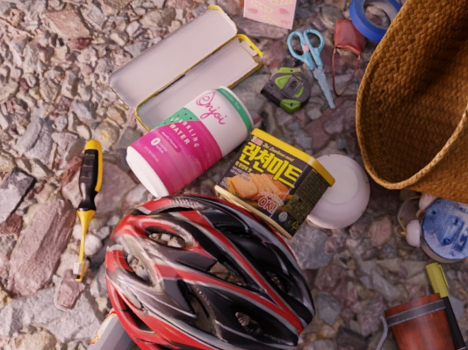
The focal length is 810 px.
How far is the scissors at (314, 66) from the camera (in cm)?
121.4
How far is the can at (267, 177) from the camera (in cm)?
108.6
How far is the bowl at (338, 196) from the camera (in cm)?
113.5
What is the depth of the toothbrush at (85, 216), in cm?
109.4
